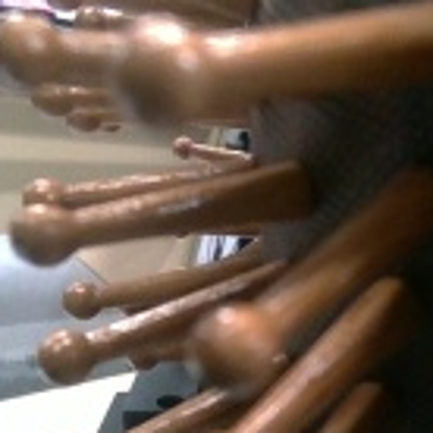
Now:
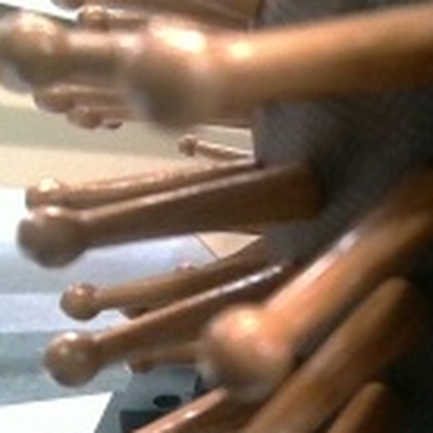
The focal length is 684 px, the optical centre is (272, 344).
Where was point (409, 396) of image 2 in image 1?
on the gripper
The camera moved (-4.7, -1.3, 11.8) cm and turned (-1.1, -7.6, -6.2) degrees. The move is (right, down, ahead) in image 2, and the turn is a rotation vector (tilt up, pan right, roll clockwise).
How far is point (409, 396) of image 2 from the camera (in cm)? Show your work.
Match in image 1: it moves with the camera, so can't triangulate
Depth ≈ 6.7 cm
